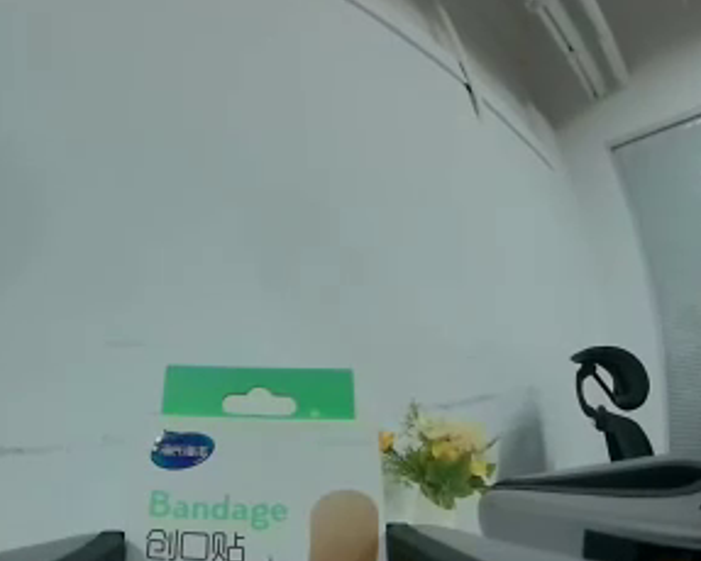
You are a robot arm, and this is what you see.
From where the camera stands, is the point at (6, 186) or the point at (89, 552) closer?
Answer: the point at (89, 552)
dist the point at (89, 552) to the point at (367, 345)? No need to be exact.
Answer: 571 mm
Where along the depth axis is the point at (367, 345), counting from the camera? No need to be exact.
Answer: 614 mm
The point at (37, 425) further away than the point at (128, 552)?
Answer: yes
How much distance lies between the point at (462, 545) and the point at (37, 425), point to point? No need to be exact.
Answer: 389 mm
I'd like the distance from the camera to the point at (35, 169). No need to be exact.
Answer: 333 mm
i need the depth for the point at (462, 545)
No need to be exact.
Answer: 65 mm
